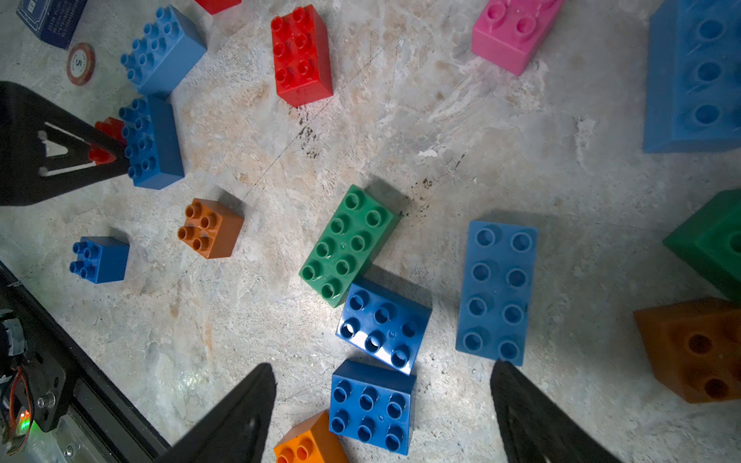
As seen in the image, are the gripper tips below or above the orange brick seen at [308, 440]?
above

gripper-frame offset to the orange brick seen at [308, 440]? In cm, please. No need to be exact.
4 to the left, 9 down, 3 forward

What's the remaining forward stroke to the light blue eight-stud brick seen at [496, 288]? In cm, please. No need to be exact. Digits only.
4

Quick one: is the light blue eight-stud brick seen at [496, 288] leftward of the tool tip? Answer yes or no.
no

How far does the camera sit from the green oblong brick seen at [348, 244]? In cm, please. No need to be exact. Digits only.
15

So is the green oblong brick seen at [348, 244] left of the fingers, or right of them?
left

